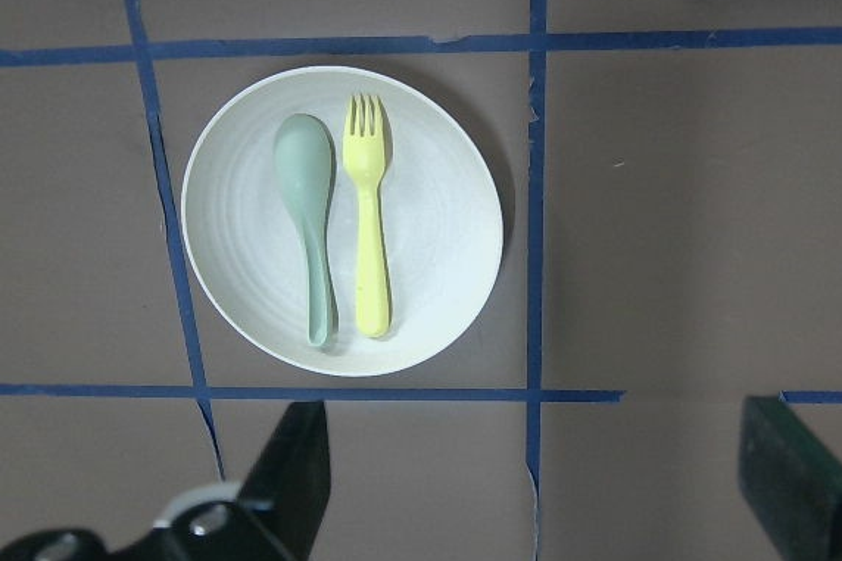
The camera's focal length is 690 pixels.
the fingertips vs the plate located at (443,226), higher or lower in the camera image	Lower
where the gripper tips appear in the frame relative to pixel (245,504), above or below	Above
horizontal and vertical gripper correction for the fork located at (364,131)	Left: 8.9 centimetres and up: 5.3 centimetres
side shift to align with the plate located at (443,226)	Left: 4.3 centimetres
